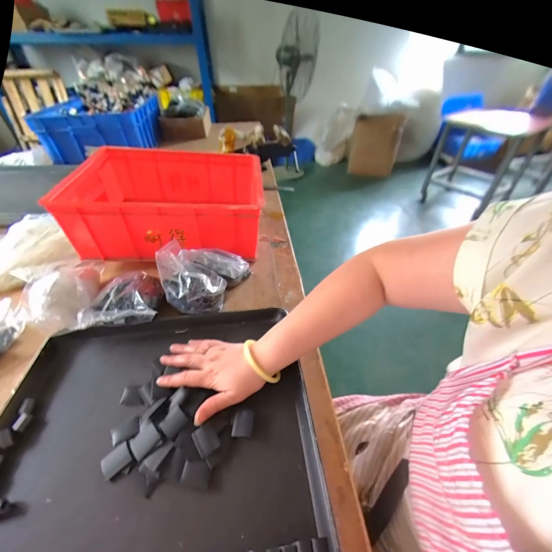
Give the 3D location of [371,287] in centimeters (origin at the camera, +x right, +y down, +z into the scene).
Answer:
(12.7, 1.5, 34.0)

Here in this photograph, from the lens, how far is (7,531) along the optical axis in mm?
264

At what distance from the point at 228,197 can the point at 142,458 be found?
67.1 cm

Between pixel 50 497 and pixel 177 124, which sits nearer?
pixel 50 497

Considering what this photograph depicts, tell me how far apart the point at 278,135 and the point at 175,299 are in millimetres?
857

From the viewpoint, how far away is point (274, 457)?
30.7 centimetres

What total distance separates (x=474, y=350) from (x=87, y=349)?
533 mm

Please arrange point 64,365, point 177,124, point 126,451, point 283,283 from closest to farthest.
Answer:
point 126,451 < point 64,365 < point 283,283 < point 177,124

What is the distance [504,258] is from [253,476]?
0.334 meters

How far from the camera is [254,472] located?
0.964ft

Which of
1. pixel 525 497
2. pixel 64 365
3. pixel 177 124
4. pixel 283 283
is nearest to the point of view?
pixel 525 497

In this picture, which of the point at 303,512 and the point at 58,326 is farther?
the point at 58,326

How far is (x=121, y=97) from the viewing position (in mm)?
1378

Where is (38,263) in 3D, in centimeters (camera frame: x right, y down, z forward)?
(-53.3, -2.9, 57.5)

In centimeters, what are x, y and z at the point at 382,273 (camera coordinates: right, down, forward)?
(13.8, -0.3, 33.3)

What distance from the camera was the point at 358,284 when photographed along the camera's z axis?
1.136ft

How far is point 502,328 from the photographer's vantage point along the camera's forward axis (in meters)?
0.218

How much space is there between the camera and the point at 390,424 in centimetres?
40.0

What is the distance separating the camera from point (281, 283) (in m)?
0.561

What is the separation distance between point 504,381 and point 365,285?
0.168m

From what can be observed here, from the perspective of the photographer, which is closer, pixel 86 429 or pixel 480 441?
pixel 480 441

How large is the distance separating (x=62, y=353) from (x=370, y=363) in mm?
1115

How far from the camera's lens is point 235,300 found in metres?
0.510
